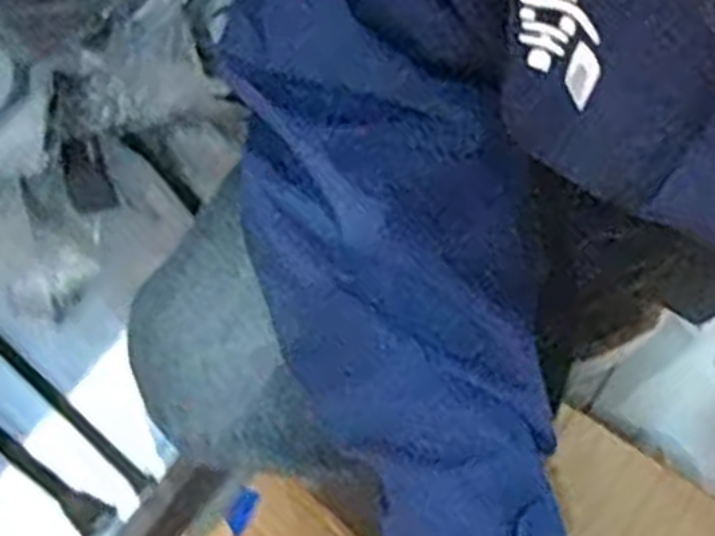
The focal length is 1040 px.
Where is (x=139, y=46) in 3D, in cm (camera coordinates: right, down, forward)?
(-12.9, -13.2, 62.6)

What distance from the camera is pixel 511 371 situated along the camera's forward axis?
441 millimetres

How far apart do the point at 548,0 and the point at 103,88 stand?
0.392m

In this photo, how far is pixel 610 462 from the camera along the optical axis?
571 millimetres

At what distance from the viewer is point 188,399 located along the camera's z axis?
1.636ft

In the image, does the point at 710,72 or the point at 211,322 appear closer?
the point at 710,72

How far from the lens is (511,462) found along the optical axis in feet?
1.426

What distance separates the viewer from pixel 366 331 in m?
0.442

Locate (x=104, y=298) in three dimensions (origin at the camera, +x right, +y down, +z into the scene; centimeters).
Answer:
(-15.6, 1.9, 65.3)

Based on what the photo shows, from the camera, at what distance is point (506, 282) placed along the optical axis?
17.35 inches

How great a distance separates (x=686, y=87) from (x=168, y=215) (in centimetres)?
45.6

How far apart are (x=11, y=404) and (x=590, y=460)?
342 mm

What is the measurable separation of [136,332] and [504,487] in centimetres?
21.0

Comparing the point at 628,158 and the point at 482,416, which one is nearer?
the point at 628,158

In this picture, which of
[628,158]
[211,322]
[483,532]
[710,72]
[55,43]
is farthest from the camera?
[55,43]

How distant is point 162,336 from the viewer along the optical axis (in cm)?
51.7

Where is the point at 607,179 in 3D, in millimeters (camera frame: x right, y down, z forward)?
(75, -27, 309)

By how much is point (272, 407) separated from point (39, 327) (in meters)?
0.204

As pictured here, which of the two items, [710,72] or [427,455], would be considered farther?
[427,455]

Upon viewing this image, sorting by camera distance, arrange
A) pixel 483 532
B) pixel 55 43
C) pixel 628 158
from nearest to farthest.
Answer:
1. pixel 628 158
2. pixel 483 532
3. pixel 55 43

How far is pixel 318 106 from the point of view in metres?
0.422

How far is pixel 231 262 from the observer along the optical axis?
0.499 m

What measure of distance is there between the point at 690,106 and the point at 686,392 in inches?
23.45
